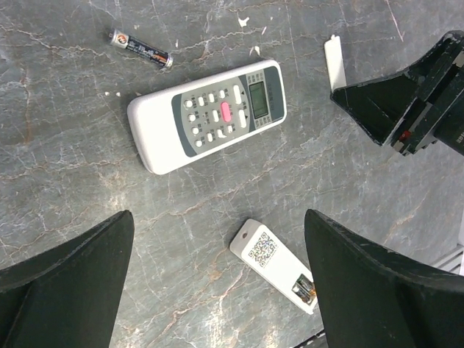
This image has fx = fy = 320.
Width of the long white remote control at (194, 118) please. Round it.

5 centimeters

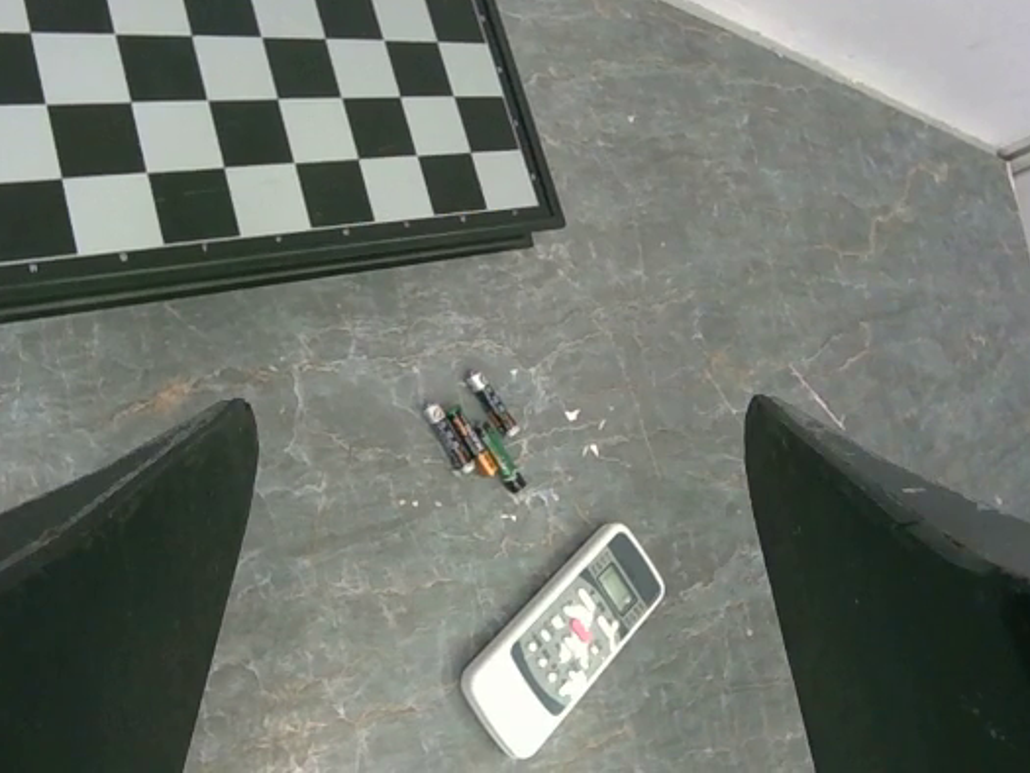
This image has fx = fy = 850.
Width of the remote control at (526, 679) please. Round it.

5 centimeters

